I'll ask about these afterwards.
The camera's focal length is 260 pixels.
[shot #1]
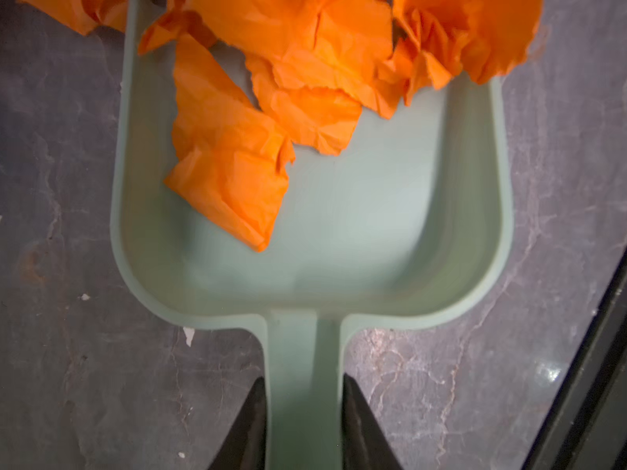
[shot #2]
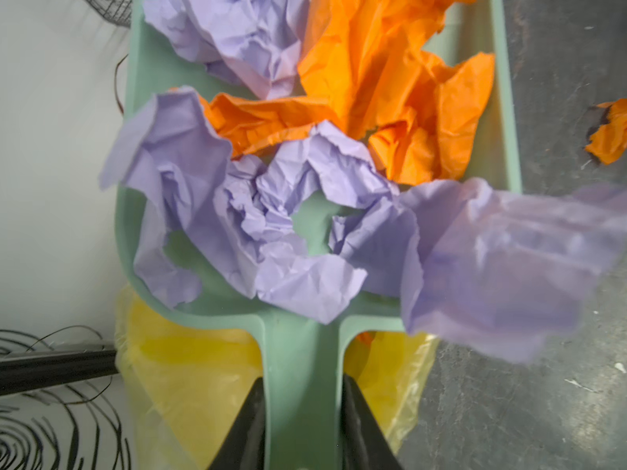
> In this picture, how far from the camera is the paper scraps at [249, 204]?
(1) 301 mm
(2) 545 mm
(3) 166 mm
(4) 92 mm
4
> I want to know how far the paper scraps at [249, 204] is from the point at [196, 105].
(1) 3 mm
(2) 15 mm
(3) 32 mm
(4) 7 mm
3
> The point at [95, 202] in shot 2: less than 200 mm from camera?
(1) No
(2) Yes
1
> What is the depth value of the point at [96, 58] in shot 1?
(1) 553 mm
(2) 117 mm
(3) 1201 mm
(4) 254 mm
2
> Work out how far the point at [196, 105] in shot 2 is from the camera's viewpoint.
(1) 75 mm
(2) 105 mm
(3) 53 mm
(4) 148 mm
1
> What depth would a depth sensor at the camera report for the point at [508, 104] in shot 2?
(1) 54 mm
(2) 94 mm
2
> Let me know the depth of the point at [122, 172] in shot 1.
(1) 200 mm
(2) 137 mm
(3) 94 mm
3
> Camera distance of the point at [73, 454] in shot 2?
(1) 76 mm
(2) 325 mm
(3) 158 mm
2
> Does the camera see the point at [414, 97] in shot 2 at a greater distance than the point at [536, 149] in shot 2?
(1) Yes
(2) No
2
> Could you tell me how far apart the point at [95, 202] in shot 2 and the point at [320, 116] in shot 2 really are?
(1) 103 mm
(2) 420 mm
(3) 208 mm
2
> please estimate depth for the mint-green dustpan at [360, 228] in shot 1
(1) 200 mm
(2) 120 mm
2
